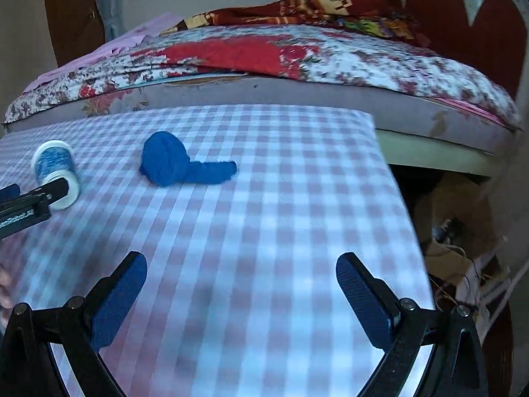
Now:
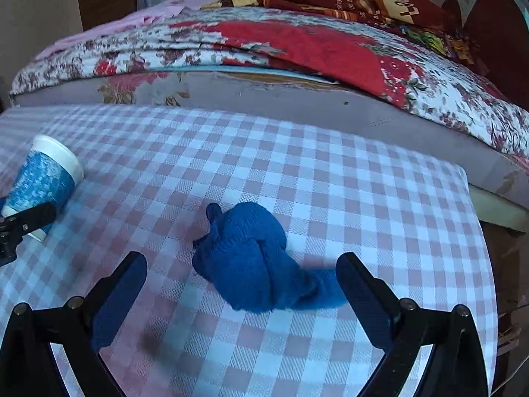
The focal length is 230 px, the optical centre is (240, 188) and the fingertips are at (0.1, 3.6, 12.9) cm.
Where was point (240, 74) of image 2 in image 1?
[179, 82]
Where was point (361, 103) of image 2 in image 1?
[266, 83]
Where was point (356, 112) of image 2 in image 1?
[264, 90]
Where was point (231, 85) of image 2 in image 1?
[175, 90]
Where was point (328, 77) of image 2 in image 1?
[239, 71]
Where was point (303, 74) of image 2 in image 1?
[222, 73]
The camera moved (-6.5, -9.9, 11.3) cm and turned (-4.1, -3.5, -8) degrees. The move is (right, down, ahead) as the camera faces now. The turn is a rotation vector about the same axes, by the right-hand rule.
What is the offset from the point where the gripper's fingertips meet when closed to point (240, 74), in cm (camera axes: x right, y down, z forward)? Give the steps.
In image 1: (179, 82)
Lens distortion: too large to triangulate
Depth by eye ~ 29.9 cm
Right of the camera ~ 0.0 cm
Down from the camera ~ -16.1 cm
From the fingertips = (right, down, depth) - fingertips = (0.0, -16.1, 29.9) - (0.1, 3.6, 12.9) = (-0.1, -19.7, 17.0) cm
Is that point where the fingertips would close? no
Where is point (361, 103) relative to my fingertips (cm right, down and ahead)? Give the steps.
In image 1: (266, 83)
Lens distortion: too large to triangulate
Depth by eye ~ 26.9 cm
Right of the camera ~ 16.7 cm
Down from the camera ~ -11.7 cm
From the fingertips = (right, down, depth) - fingertips = (16.7, -11.7, 26.9) - (0.1, 3.6, 12.9) = (16.6, -15.3, 14.0) cm
Is that point where the fingertips would close? no
